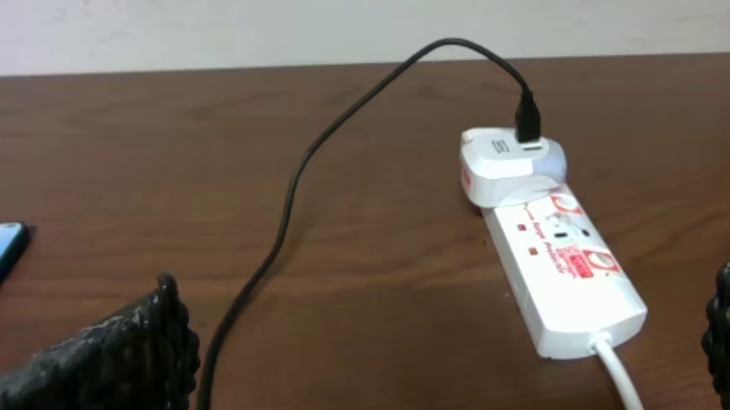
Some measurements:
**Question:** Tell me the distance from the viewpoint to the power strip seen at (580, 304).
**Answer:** 287 millimetres

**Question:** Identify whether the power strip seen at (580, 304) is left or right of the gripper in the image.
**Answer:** right

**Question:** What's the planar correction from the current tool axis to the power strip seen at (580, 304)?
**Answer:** 77 millimetres to the right and 129 millimetres down

